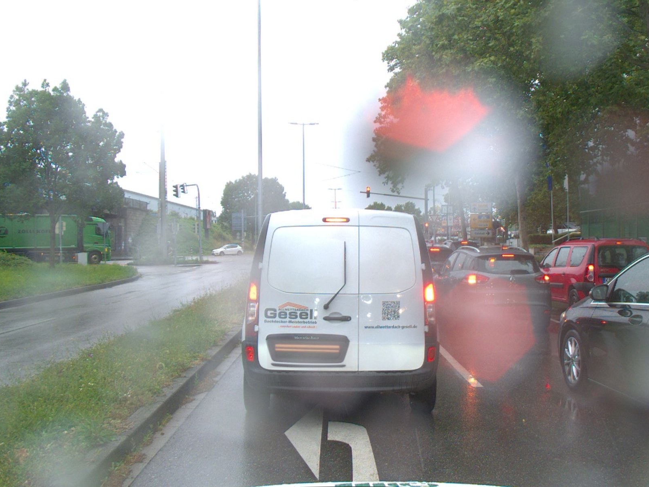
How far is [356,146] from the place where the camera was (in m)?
5.53

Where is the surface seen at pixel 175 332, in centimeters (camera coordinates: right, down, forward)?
(-192, 110, 857)

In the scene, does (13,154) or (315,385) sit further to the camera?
(13,154)

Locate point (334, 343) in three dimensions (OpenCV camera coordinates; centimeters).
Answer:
(9, 79, 546)

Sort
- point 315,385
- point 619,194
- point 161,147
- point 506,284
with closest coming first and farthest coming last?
point 315,385
point 506,284
point 619,194
point 161,147

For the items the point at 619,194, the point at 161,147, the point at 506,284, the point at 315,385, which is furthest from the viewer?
the point at 161,147

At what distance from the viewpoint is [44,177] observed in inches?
1268

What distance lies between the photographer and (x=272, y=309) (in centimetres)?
551

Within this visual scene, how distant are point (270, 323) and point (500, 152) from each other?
96.9 ft

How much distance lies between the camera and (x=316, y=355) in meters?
5.45

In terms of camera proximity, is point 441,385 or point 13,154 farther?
point 13,154

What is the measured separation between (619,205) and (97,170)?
105 feet

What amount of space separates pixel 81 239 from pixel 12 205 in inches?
927

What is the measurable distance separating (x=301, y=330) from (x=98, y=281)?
2373 cm

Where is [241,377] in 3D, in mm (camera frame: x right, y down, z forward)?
(-673, 1035, 5347)

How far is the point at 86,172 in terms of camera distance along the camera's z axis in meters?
31.1

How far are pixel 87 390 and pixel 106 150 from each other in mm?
28086

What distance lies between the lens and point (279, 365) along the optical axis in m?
5.50

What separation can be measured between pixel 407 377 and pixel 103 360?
154 inches

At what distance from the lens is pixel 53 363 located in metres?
7.98

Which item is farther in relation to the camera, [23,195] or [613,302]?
[23,195]

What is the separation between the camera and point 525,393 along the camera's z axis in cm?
1102

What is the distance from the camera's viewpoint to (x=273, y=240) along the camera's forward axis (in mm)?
5560
